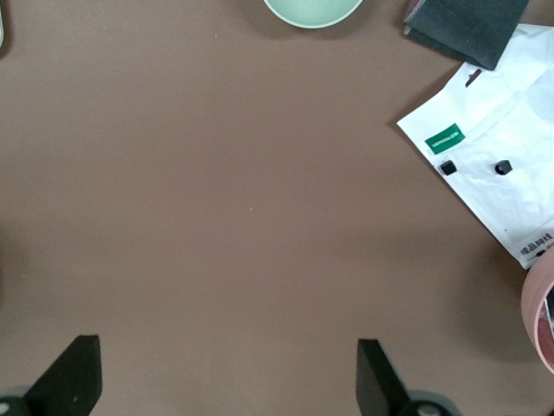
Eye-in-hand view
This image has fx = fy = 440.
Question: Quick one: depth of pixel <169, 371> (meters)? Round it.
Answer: Approx. 0.64 m.

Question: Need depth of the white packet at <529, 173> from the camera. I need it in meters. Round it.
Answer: Approx. 0.55 m.

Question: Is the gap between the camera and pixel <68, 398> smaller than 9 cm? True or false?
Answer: False.

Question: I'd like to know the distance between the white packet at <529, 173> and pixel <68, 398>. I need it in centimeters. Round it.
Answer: Approx. 57 cm.

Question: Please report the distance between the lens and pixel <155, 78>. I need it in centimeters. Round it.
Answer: Approx. 51 cm.

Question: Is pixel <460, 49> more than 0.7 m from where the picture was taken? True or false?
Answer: False.

